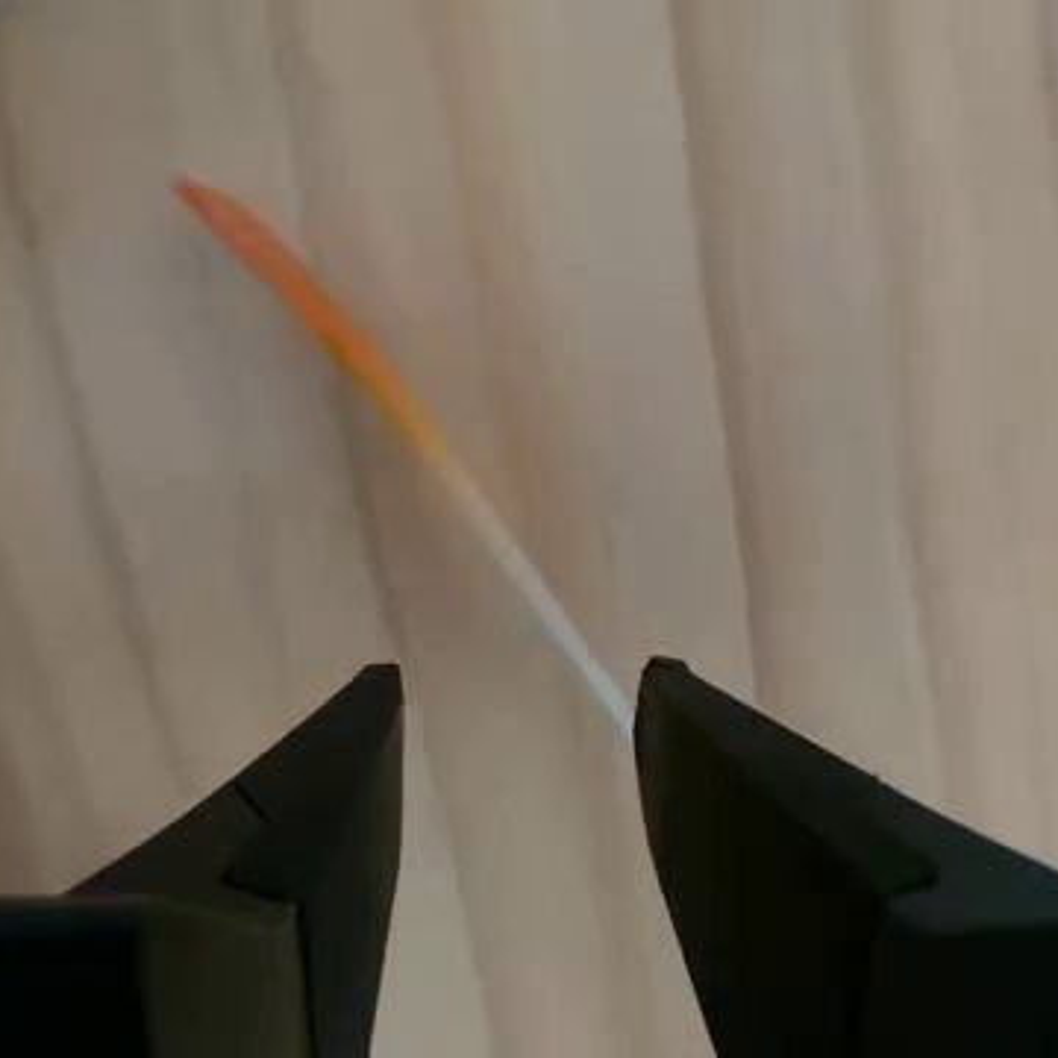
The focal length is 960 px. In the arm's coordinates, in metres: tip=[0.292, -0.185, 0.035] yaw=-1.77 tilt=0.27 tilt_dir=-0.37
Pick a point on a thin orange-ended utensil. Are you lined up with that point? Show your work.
Thin orange-ended utensil: at (221, 210)
Going straight down, the gripper lands at: (497, 627)
Gap right in the picture: about -0.041 m
Gap up in the picture: about 0.062 m
Picture right, in the arm's axes = (cos(yaw), sin(yaw)) = (cos(-1.77), sin(-1.77)) = (-0.198, -0.980)
Picture up, in the arm's axes = (-sin(yaw), cos(yaw)) = (0.980, -0.198)
Move = gap right * picture right + gap up * picture up = -0.041 * (-0.198, -0.980) + 0.062 * (0.980, -0.198) = (0.069, 0.028) m
Target = tip + move = (0.292, -0.185) + (0.069, 0.028) = (0.361, -0.157) m
Length of the move = sqrt(0.069^2 + 0.028^2) = 0.074 m
Lined up (within 0.02 m)? 0.074 >= 0.02, so no
